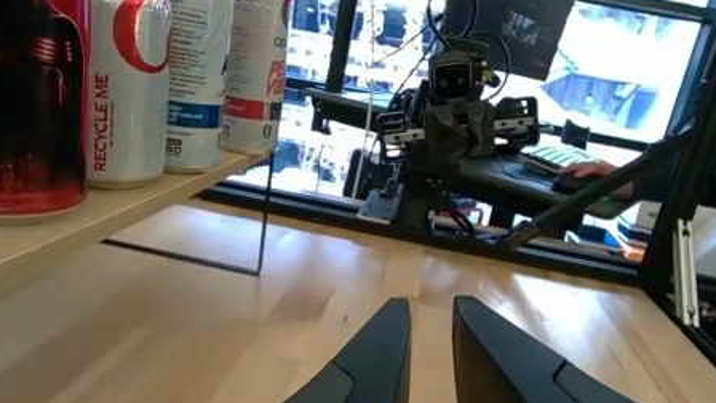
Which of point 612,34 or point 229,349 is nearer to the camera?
point 229,349

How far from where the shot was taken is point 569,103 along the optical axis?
3380 millimetres

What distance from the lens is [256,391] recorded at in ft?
1.238

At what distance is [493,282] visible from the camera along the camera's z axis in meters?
0.659

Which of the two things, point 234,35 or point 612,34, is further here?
point 612,34

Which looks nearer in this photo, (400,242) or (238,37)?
(238,37)

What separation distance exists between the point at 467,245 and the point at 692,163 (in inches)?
12.66

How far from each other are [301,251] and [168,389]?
12.11 inches

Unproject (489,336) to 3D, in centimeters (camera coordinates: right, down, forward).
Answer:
(2.1, 2.2, 8.2)

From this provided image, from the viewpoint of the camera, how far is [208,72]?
1.177 feet

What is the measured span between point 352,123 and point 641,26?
2816mm

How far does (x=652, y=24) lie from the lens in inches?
125.56

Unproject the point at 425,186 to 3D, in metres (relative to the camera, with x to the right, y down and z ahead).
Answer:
(0.099, -0.021, 0.751)

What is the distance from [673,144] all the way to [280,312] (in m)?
0.565

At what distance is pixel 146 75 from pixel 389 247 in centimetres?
47.4

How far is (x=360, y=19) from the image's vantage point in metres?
1.290

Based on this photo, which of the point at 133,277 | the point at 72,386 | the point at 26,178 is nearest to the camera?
the point at 26,178

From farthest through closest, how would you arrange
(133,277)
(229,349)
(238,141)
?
1. (133,277)
2. (238,141)
3. (229,349)

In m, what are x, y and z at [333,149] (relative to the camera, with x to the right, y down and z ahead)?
(-0.133, -0.281, 2.878)

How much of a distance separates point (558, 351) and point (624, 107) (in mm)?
3307

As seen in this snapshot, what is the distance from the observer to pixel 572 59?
3.320m

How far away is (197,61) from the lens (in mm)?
350

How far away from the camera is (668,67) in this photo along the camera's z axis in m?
3.232
